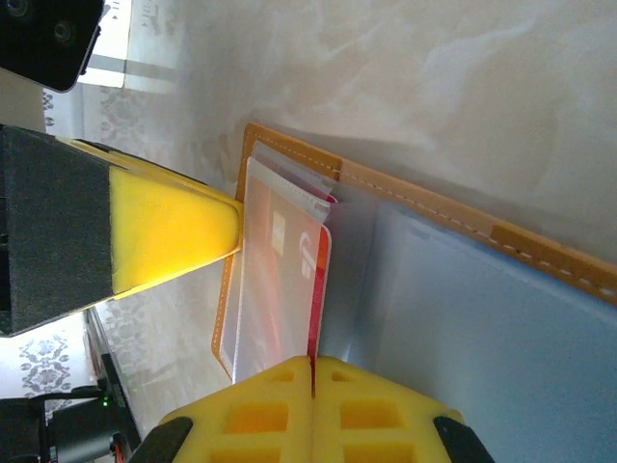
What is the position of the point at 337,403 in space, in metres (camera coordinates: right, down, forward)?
(0.005, 0.031, 0.069)

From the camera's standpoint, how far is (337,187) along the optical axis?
0.10 m

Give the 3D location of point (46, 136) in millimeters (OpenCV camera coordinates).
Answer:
(-77, -29, 110)

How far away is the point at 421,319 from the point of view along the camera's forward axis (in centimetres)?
8.3

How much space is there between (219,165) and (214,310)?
0.231 ft

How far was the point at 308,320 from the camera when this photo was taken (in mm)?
97

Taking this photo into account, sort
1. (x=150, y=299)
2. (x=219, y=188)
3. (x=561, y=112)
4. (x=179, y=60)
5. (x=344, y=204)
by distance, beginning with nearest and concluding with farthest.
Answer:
(x=561, y=112), (x=344, y=204), (x=219, y=188), (x=179, y=60), (x=150, y=299)

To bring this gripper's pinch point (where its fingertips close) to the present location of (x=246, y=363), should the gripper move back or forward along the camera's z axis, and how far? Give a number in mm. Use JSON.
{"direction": "forward", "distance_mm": 46}

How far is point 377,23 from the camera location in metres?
0.09

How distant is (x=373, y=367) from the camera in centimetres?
9.6

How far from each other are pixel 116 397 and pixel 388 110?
46.2 centimetres

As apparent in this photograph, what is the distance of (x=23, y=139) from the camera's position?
102 mm

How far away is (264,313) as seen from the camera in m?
0.12

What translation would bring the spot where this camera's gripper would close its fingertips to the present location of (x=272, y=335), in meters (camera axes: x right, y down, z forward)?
(-0.012, -0.004, 0.024)

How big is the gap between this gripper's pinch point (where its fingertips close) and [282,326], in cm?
2.1

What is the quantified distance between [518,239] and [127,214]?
0.313 ft

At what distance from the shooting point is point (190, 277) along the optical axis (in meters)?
0.21

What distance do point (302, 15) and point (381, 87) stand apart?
0.142ft

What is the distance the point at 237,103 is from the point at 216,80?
0.084 feet

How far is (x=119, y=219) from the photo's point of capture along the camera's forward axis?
0.10m

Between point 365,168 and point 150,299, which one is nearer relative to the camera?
point 365,168

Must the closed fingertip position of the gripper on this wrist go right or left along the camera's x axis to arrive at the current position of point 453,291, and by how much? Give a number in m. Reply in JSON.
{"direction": "right", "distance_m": 0.028}

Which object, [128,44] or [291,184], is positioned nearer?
[291,184]

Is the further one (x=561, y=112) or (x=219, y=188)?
(x=219, y=188)

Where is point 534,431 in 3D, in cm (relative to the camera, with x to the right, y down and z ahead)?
(4.0, 3.5, 6.6)

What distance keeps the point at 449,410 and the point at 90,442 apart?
17.91 inches

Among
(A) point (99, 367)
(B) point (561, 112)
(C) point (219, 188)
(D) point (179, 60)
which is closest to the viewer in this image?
(B) point (561, 112)
